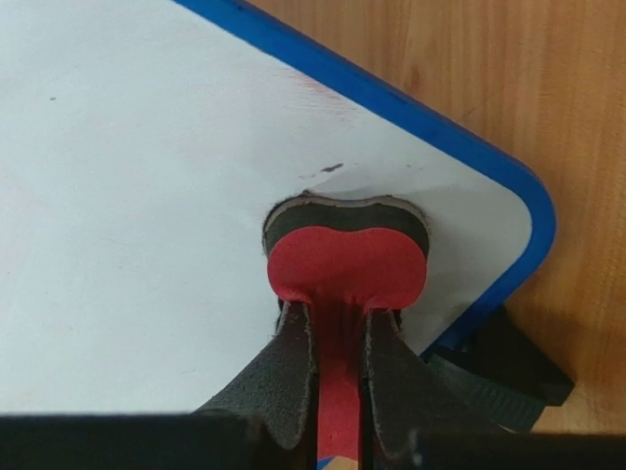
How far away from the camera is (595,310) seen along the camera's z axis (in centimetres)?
15.1

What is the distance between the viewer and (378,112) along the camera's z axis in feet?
0.400

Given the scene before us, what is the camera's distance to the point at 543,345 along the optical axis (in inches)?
6.50

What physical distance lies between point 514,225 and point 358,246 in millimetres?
37

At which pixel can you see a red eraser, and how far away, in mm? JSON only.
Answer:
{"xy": [348, 264], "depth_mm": 128}

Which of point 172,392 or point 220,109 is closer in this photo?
point 220,109

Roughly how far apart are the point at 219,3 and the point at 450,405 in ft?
0.267

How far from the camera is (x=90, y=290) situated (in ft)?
0.510

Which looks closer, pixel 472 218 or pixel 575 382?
pixel 472 218

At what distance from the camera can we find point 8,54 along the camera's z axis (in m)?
0.119

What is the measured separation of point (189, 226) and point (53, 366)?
0.058 m

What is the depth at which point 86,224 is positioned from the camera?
14.6 cm

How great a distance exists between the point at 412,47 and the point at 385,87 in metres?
0.094

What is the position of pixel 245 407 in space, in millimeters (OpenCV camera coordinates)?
(-9, 23, 83)

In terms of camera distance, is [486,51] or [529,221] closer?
[529,221]

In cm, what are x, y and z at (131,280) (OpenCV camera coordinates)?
(-4.5, 1.1, 15.4)

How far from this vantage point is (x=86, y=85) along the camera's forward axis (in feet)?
0.402

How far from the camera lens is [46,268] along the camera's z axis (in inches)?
6.00
